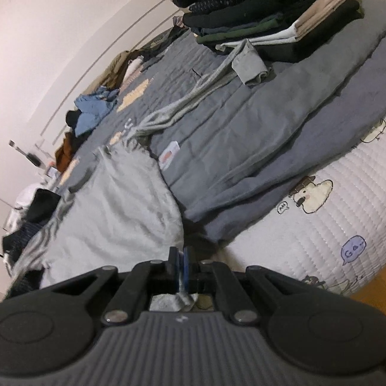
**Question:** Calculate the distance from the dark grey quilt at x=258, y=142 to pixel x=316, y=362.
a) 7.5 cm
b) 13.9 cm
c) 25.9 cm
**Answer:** c

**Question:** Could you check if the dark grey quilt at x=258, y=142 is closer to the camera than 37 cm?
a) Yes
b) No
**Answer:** a

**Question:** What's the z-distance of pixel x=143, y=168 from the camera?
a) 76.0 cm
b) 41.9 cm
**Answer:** b

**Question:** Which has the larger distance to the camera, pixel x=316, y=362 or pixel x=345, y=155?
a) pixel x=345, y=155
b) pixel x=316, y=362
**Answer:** a

